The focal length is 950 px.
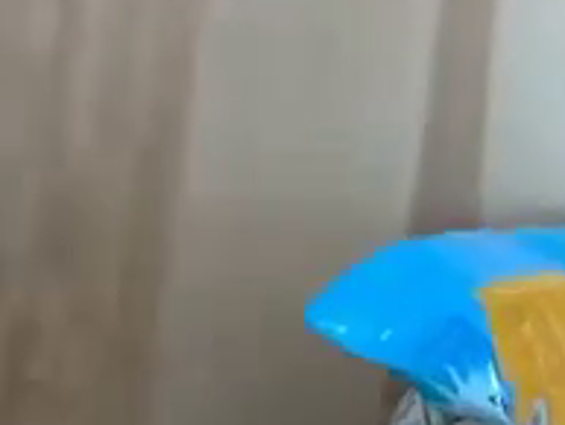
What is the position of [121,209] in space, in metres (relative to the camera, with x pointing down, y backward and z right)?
(0.000, -0.154, -0.025)

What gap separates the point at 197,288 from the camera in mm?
159

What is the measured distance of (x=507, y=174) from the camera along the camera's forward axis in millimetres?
182

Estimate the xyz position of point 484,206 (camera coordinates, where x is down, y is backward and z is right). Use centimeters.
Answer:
(-0.1, -18.0, 3.9)

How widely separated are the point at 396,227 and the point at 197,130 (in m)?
0.041

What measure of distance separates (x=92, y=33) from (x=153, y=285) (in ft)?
0.130

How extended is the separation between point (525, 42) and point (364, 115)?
3.8 centimetres

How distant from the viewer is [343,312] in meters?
0.120

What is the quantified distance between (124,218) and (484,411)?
71mm

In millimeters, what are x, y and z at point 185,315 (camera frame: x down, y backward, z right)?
(17, -159, -15)

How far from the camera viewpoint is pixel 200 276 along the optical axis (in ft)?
0.523

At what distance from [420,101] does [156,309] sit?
6.0cm

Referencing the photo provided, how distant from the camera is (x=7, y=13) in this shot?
14.7 centimetres

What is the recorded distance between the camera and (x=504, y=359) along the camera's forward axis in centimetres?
11.8

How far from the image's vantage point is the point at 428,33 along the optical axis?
0.570 feet

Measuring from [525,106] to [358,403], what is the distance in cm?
6.5

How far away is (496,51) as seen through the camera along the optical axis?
179 mm

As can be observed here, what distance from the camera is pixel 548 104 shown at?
0.606ft
